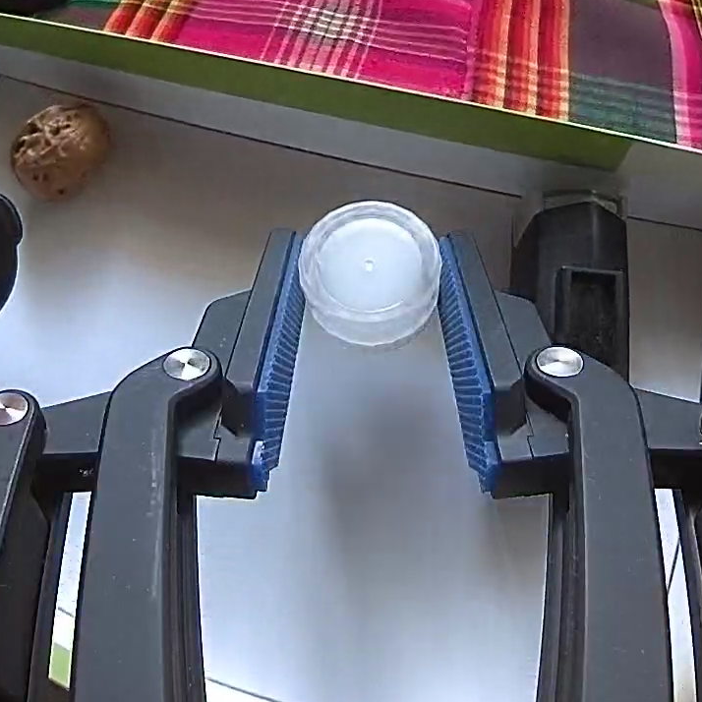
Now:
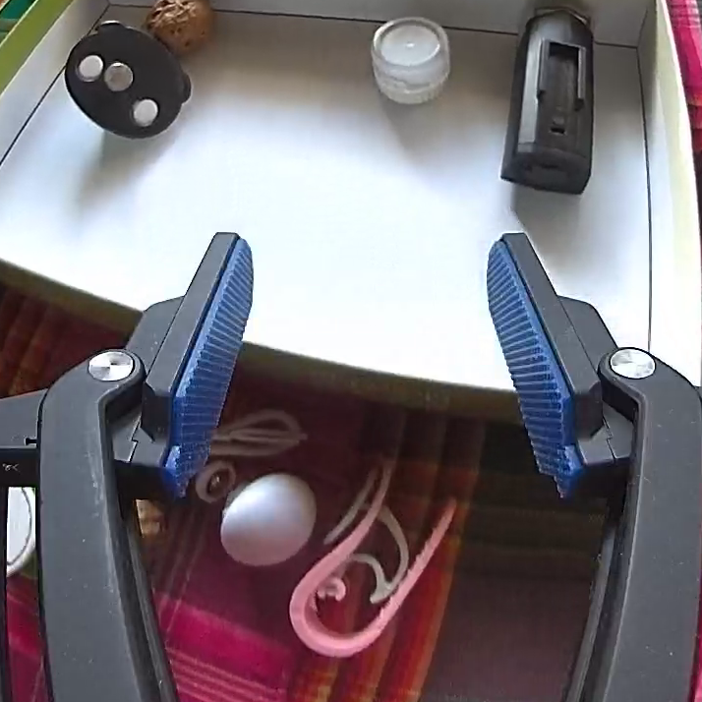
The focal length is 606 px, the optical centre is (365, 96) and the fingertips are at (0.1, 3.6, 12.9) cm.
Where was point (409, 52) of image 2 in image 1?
[366, 280]
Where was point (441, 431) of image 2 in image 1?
out of view
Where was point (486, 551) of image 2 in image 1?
out of view
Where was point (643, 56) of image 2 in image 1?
out of view
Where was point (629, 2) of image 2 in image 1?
out of view
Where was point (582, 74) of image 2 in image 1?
[619, 312]
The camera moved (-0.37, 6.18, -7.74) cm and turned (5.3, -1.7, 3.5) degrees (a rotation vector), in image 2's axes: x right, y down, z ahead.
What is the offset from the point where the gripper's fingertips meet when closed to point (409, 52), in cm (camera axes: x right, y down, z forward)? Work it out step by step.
Match in image 1: (366, 280)
Lens distortion: small
Corrected for the turn = (366, 280) rotated by (-5.3, 1.7, -3.5) degrees = (398, 342)
Disparity in y = 342 − 52 = 290 px
Pixels from centre = 342 − 96 = 246 px
Depth = (focal length × move down − pixels from centre × move ahead) / disparity = (606 × 6.18 − 246 × (-7.74)) / 290 = (3745.08 − (-1904.04)) / 290 = 5649.12 / 290 = 19.5 cm
Right of the camera = (x − centre x) × depth / focal length = (409 − 365) × 19.5 / 606 = 1.4 cm
Down from the camera = (y − centre y) × depth / focal length = (52 − 96) × 19.5 / 606 = -1.4 cm
Offset = (right, down, depth) − fingertips = (1.4, -1.4, 19.5) − (0.1, 3.6, 12.9) = (1.3, -5.0, 6.6) cm
If I closed now, would that point be between the fingertips? no
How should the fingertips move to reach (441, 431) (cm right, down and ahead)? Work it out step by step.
Match in image 1: out of view, so can't triangulate
Depth ≈ 13.7 cm
Right of the camera ≈ 2.0 cm
Down from the camera ≈ 8.5 cm
Offset = (right, down, depth) − fingertips = (2.0, 8.5, 13.7) − (0.1, 3.6, 12.9) = (1.9, 4.9, 0.8) cm
If I closed now, would that point be between the fingertips? no
